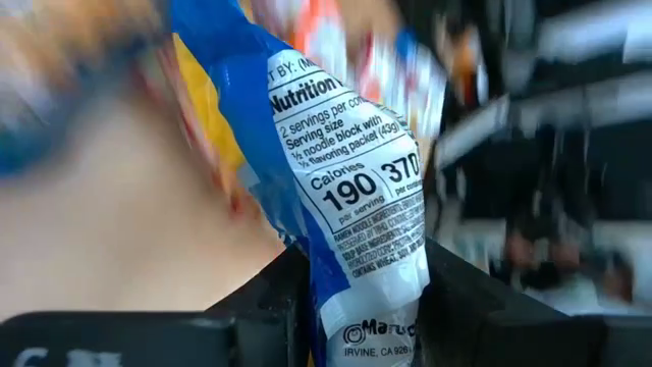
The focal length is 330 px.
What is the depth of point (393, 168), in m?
0.070
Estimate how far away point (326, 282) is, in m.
0.070
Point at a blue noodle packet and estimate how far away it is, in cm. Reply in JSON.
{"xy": [329, 173], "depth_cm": 6.9}
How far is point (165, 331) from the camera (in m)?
0.035
